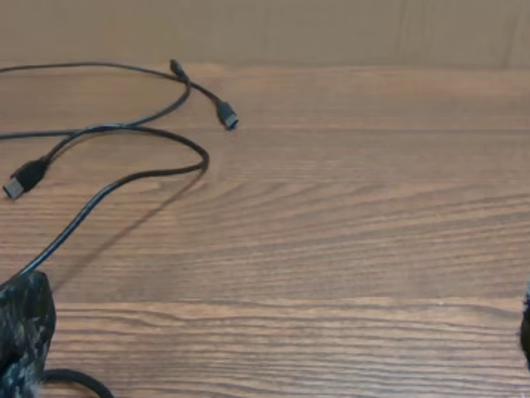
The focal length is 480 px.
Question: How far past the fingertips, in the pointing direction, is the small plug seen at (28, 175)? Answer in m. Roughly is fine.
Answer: The small plug seen at (28, 175) is 0.26 m ahead.

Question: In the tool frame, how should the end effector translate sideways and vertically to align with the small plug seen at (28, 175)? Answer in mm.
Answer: The in-plane displacement from the gripper axis to the small plug seen at (28, 175) amounts to 215 mm left and 130 mm down.

